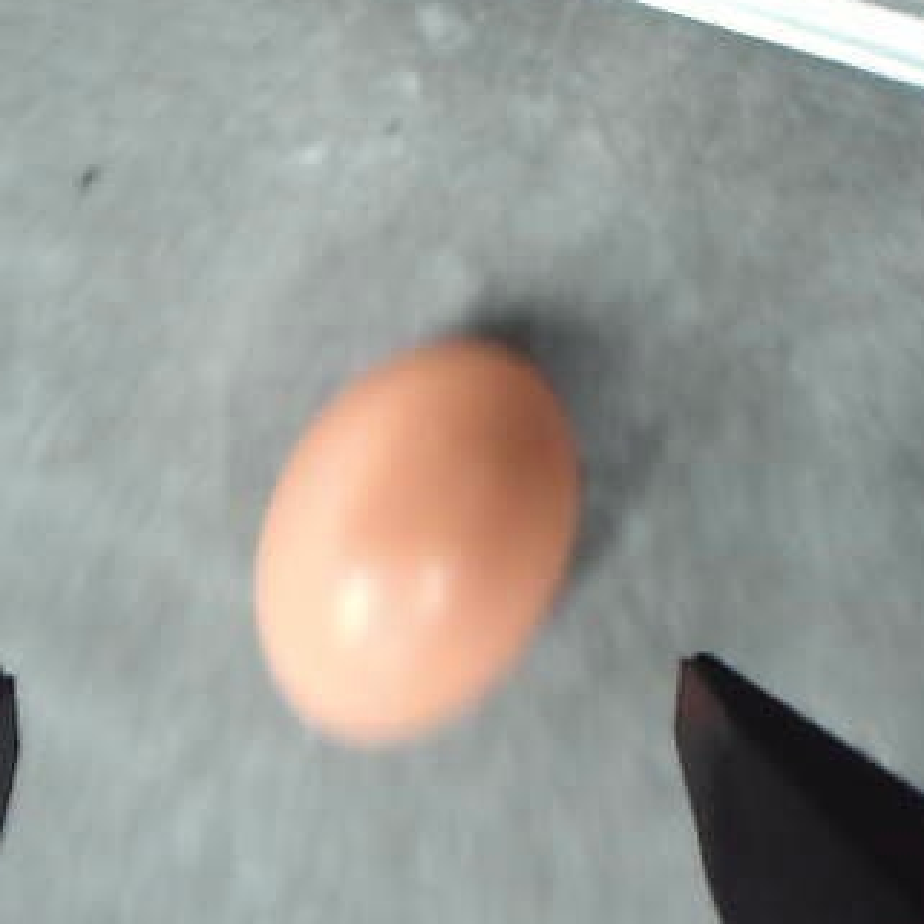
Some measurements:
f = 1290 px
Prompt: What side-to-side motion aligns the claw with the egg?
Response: 1.0 centimetres right to line up with the egg.

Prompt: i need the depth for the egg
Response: Close to 17.9 centimetres.

